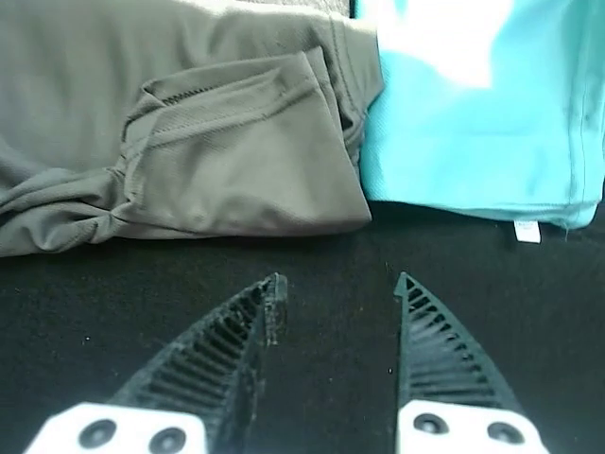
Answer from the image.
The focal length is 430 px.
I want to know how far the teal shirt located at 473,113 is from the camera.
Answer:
Roughly 25.1 centimeters from the viewpoint.
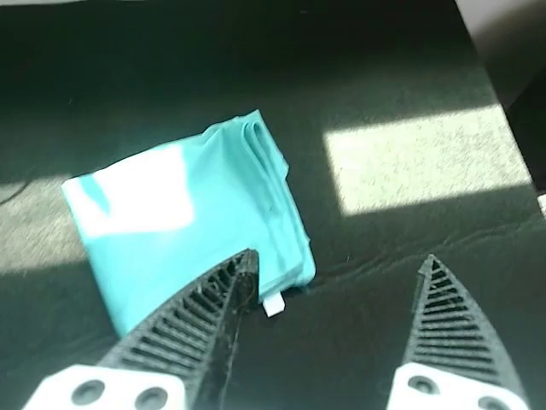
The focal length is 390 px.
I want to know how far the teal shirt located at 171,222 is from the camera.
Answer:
Roughly 30.6 centimeters from the viewpoint.
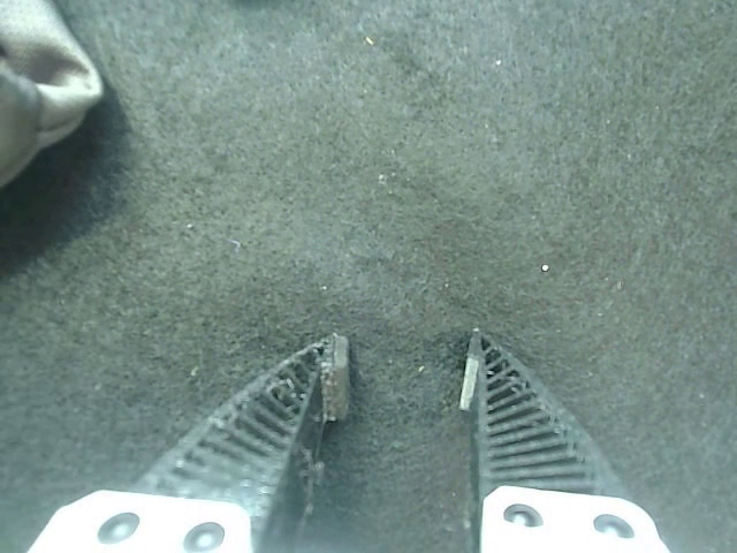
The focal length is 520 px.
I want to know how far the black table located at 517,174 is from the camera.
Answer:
Roughly 13.1 centimeters from the viewpoint.
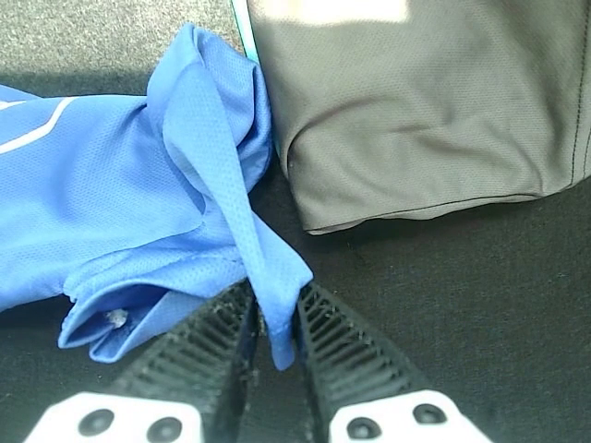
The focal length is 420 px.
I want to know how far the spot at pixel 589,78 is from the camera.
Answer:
Roughly 19.0 centimeters from the viewpoint.
